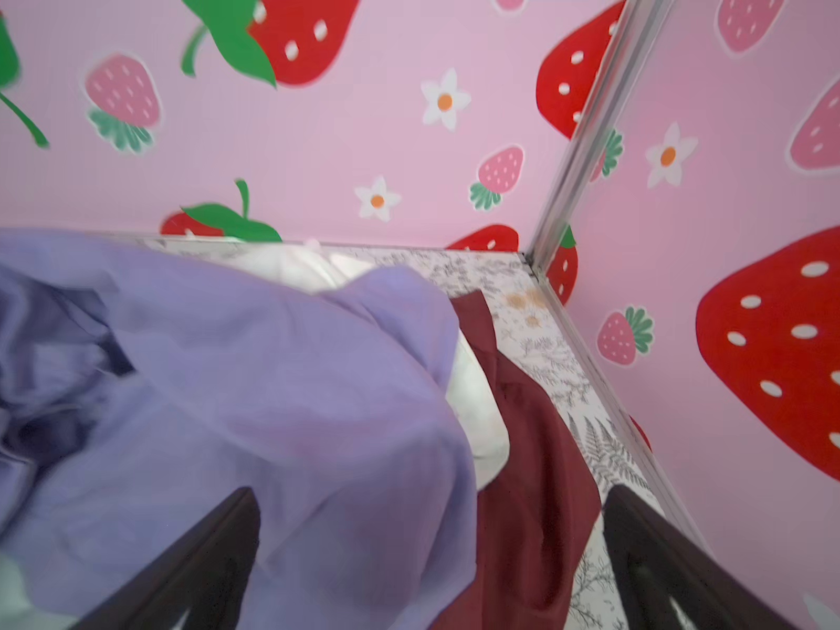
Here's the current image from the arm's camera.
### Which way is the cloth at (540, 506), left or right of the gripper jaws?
Measured against the claw, the cloth at (540, 506) lies right.

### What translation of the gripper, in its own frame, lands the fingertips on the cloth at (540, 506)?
Using the gripper's own axes, the move from the fingertips to the cloth at (540, 506) is 8.7 centimeters to the right, 16.5 centimeters down and 11.8 centimeters forward.

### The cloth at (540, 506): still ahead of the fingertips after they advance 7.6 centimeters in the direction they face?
Yes.

